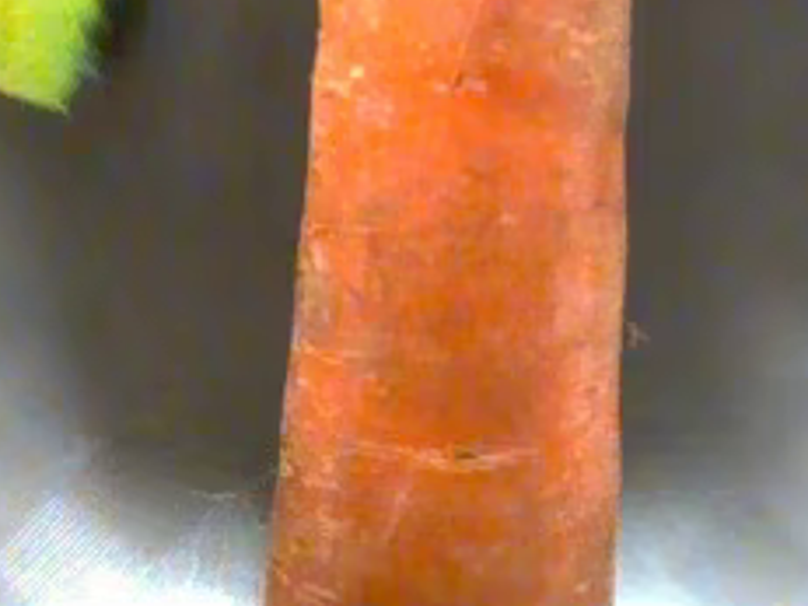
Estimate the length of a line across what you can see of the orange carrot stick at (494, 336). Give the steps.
True size ≈ 2.4 cm
Endpoints: (295, 332), (620, 340)
Size in the image = √((620 - 295)² + (340 - 332)²) = 325 px
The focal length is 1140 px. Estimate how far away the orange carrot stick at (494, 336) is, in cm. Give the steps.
Depth = focal length · true size / size in the image = 1140 · 2.4 / 325 = 8.4 cm
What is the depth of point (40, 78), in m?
0.107
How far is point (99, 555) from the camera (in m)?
0.118
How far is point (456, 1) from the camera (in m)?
0.081
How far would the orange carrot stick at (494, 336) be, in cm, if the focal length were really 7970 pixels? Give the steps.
Depth = focal length · true size / size in the image = 7970 · 2.4 / 325 = 58.9 cm
